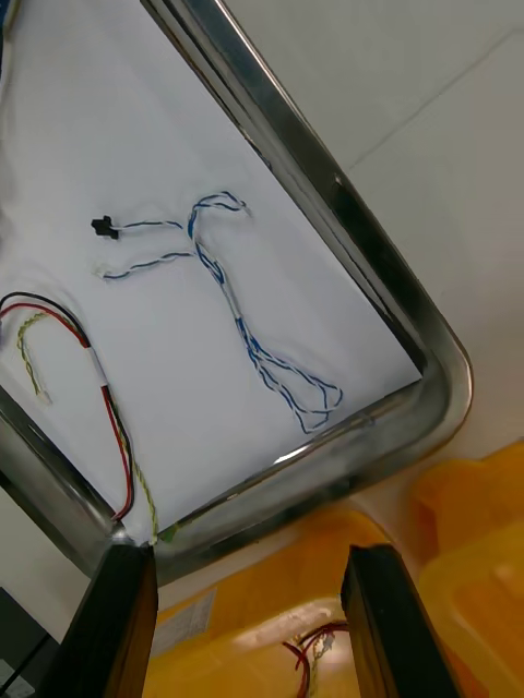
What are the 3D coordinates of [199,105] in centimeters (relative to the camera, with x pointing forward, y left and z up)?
(19.5, 2.4, 11.1)

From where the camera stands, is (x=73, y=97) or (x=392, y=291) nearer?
(x=392, y=291)

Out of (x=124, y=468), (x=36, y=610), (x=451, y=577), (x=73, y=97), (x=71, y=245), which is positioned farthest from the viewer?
(x=36, y=610)

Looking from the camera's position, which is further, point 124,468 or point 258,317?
point 124,468

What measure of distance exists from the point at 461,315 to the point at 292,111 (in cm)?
12.0

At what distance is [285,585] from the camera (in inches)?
8.77

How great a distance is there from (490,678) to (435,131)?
0.786 ft

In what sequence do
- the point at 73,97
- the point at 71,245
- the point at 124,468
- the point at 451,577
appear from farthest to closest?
the point at 124,468
the point at 71,245
the point at 73,97
the point at 451,577

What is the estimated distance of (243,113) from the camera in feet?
0.628

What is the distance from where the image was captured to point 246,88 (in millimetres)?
163

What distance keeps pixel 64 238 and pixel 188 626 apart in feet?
0.770

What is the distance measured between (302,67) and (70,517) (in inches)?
10.96

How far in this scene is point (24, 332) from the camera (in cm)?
25.4

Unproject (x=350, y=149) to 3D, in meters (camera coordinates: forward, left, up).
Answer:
(0.191, -0.044, 0.089)

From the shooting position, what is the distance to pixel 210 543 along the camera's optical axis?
240 millimetres

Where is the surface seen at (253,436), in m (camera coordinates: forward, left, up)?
(0.244, -0.001, -0.050)

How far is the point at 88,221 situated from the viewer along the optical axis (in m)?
0.223

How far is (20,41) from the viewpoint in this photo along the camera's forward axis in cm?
20.2

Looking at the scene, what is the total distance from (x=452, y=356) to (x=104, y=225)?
178 millimetres

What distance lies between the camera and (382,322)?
0.689 feet

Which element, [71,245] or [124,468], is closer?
[71,245]

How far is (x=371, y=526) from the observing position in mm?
248

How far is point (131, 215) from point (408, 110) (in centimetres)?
13.7
